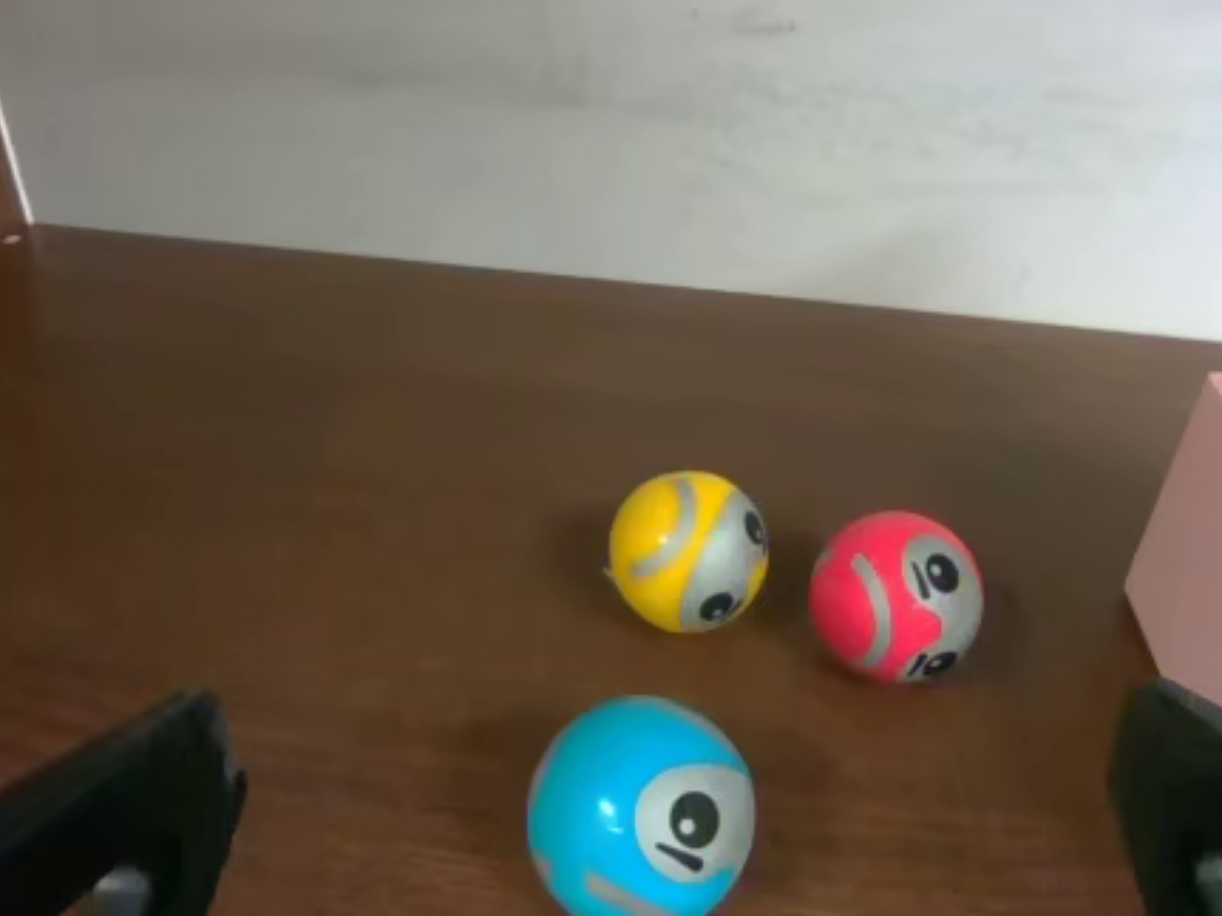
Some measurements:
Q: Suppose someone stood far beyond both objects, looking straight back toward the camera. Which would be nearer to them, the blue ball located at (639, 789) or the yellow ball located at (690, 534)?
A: the yellow ball
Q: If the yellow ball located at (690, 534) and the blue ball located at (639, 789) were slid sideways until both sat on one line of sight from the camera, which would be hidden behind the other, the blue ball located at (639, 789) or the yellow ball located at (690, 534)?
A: the yellow ball
